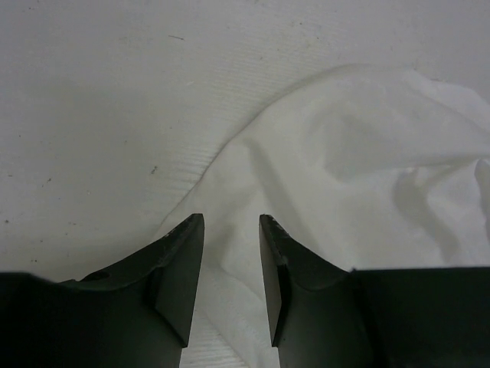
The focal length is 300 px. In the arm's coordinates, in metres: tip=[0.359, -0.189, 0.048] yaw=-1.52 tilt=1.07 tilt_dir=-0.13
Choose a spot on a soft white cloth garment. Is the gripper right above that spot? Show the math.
Soft white cloth garment: at (364, 161)
Spot straight below the gripper: (213, 224)
Gap right in the image ~ 0.116 m
Gap up in the image ~ 0.048 m
Image right, in the arm's axes = (cos(yaw), sin(yaw)) = (cos(-1.52), sin(-1.52)) = (0.051, -0.999)
Image up, in the arm's axes = (-sin(yaw), cos(yaw)) = (0.999, 0.051)
Move = gap right * image right + gap up * image up = 0.116 * (0.051, -0.999) + 0.048 * (0.999, 0.051) = (0.054, -0.113) m
Target = tip + move = (0.359, -0.189) + (0.054, -0.113) = (0.413, -0.302) m
Length of the move = sqrt(0.054**2 + (-0.113)**2) = 0.125 m
Lined up (within 0.02 m)? 0.125 >= 0.02, so no
